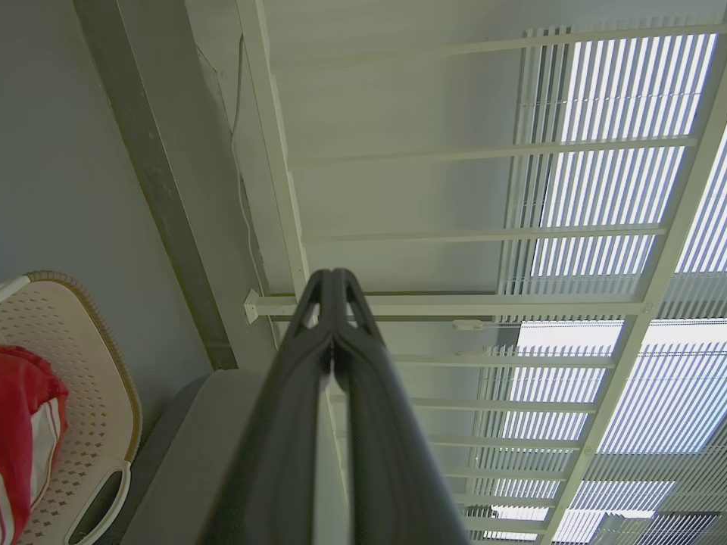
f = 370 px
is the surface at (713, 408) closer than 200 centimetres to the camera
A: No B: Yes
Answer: B
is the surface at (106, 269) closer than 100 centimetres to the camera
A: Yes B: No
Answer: A
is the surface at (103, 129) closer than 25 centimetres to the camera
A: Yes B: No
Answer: B
